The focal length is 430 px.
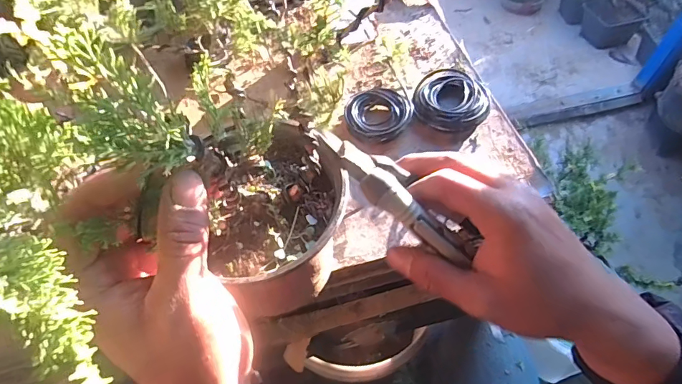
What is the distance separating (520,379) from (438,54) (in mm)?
443

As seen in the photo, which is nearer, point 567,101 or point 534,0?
point 567,101

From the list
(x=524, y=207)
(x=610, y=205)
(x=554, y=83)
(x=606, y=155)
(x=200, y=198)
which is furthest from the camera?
(x=554, y=83)

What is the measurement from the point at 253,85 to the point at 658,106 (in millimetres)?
1241

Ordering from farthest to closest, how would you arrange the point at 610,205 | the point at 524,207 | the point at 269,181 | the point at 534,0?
the point at 534,0 > the point at 610,205 > the point at 269,181 > the point at 524,207

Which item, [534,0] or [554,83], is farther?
[534,0]

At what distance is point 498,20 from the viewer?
1.639 metres

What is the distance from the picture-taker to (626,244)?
3.455ft

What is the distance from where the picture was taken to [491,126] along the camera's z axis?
1.678 ft

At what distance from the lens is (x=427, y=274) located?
25.7 centimetres

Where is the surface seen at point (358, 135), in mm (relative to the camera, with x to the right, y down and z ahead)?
(21, -66, 508)

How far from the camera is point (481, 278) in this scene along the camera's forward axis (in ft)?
0.801

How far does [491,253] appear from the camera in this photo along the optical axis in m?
0.242

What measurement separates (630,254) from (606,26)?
0.831m

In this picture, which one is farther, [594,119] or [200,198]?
[594,119]

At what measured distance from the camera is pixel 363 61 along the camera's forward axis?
0.580 meters

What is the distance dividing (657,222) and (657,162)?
0.232 m

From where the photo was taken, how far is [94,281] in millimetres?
199

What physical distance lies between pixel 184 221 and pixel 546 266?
188mm

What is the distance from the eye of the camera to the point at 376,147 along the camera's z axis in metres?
0.504

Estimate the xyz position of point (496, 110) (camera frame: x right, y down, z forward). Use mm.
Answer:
(190, -99, 525)

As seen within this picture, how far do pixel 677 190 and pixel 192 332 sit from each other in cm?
128.4

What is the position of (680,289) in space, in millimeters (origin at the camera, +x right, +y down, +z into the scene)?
(820, 236, 1040)
